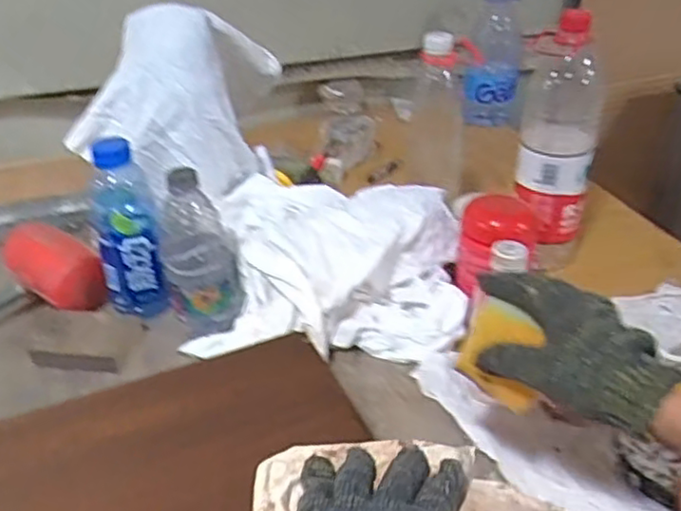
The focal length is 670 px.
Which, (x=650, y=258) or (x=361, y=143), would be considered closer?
(x=650, y=258)

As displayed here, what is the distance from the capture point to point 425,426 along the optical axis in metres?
0.618

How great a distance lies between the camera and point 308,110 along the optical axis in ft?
3.879

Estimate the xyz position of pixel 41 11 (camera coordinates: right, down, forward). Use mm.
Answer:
(-475, -387, 1060)

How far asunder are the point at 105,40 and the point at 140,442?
2.625ft

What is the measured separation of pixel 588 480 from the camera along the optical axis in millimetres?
587

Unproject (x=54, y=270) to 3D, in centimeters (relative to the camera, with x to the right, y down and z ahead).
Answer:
(-32.1, 1.7, 74.8)

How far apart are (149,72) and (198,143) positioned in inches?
3.76

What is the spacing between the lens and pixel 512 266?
0.580m

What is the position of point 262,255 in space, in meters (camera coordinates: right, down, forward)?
(-0.082, 0.001, 0.703)

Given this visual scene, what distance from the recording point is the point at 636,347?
41.9 centimetres

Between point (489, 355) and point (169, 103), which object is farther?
point (169, 103)

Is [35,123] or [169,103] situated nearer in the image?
[169,103]

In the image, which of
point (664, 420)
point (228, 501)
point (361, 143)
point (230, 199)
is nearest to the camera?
point (664, 420)

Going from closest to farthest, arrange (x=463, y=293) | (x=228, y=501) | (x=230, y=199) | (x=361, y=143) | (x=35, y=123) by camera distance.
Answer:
(x=228, y=501) → (x=463, y=293) → (x=230, y=199) → (x=361, y=143) → (x=35, y=123)

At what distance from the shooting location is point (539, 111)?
28.86 inches

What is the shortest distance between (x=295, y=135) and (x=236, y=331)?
521mm

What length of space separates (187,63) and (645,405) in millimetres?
604

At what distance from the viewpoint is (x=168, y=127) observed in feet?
2.534

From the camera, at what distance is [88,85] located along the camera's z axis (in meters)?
1.148

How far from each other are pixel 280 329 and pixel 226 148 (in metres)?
0.256

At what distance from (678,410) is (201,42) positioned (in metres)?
0.632

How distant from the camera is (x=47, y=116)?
45.71 inches
